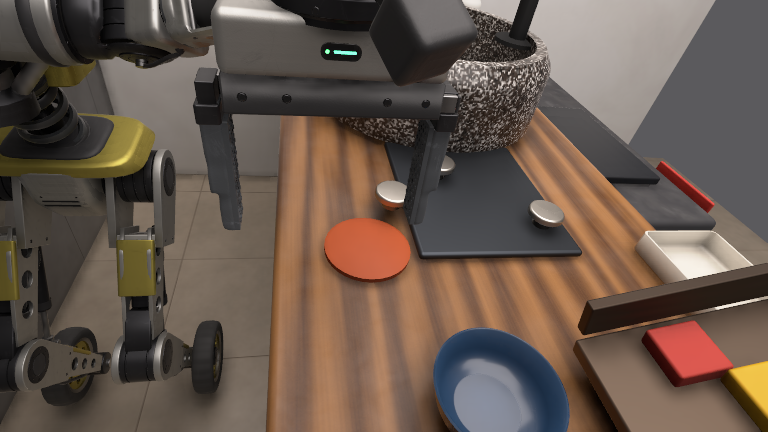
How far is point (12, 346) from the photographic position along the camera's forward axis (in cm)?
78.4

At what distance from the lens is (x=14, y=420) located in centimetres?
112.6

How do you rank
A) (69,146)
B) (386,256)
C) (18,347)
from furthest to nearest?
1. (18,347)
2. (69,146)
3. (386,256)

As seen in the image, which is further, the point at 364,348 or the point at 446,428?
the point at 364,348

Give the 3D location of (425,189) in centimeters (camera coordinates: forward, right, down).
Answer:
(26.7, 2.7, -1.7)

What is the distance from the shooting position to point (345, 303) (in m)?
0.457

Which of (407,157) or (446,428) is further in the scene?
(407,157)

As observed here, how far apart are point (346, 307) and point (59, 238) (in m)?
1.407

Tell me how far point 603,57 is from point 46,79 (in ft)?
7.144

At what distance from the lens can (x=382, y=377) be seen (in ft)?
1.302

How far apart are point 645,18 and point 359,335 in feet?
7.213

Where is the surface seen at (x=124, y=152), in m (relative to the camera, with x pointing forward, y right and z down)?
(0.764, -0.483, -0.118)

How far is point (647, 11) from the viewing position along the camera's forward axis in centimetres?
189.0

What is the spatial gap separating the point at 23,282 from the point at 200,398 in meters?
0.618

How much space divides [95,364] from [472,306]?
1.128 meters

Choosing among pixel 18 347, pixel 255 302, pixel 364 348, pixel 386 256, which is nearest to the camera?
pixel 364 348

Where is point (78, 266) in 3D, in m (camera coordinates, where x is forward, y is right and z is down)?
(1.511, -1.125, 0.186)

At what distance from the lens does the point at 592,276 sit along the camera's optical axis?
21.75 inches

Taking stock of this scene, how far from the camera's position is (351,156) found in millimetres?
691

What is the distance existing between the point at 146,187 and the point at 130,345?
1.054ft

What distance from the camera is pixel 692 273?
0.583m

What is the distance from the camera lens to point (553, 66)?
199.3cm
